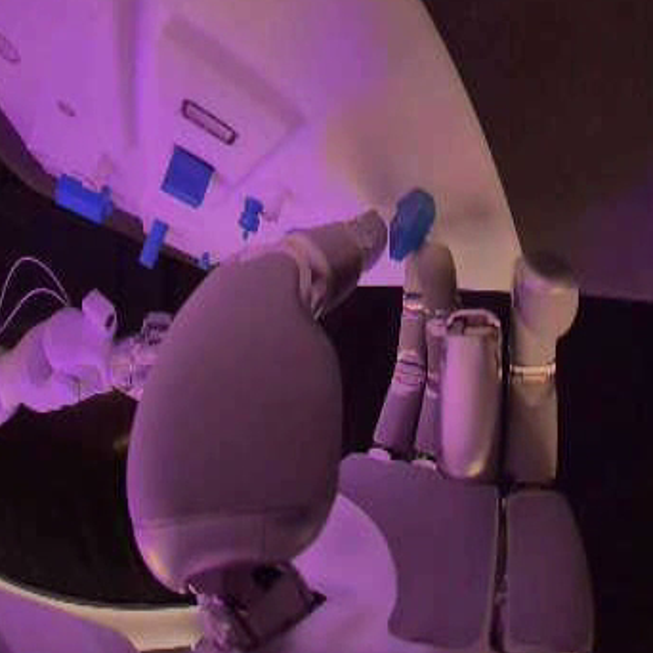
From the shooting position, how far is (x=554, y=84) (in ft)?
0.13

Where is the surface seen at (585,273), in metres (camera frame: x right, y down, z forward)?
(0.148, -0.023, 0.100)

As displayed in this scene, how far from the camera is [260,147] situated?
0.10 metres

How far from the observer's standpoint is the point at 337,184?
120mm

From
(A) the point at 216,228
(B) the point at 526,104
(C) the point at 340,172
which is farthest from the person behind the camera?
(A) the point at 216,228

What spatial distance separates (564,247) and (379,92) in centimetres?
11.5

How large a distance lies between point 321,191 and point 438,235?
0.07 m

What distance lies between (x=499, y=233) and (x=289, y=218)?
0.13 m

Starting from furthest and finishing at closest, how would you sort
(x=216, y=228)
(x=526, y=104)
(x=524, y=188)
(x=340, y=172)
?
(x=216, y=228), (x=340, y=172), (x=524, y=188), (x=526, y=104)

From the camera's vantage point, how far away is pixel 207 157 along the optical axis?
109 millimetres

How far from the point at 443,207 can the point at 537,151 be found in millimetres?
50

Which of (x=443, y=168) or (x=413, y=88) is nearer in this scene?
(x=413, y=88)

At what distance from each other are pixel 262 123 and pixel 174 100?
38mm

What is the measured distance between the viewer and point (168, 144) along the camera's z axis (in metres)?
0.11

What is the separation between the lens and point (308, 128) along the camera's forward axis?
0.09 m

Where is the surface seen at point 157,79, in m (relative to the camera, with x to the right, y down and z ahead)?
(-0.067, -0.072, 0.069)

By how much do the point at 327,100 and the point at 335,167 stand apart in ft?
0.11

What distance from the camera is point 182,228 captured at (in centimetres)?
22.7

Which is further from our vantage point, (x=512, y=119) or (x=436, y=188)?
(x=436, y=188)

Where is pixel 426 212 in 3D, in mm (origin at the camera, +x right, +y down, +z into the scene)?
(42, -39, 101)

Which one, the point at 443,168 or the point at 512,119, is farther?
the point at 443,168

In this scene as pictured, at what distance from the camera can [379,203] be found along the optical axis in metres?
0.12

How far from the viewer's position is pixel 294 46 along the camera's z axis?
0.197 ft
